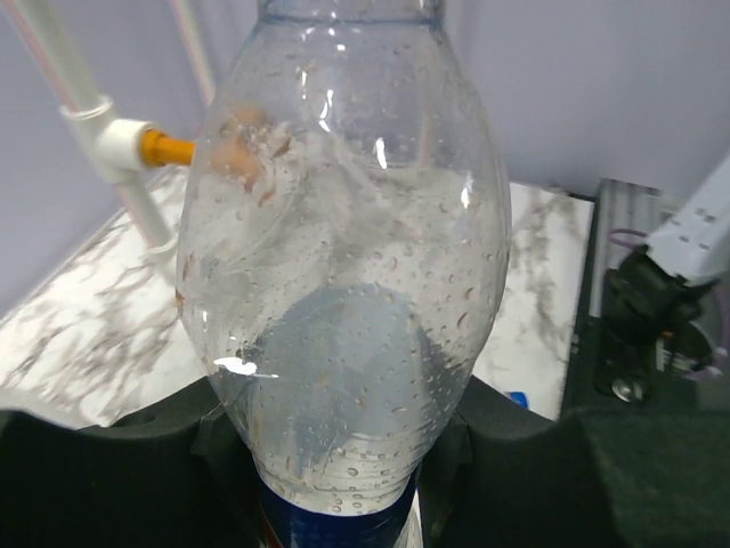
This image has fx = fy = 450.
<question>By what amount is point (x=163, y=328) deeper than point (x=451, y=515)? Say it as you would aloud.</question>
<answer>Fifty-one centimetres</answer>
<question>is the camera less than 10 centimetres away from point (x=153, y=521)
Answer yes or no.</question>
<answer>Yes</answer>
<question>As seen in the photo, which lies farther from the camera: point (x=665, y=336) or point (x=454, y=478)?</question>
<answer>Point (x=665, y=336)</answer>
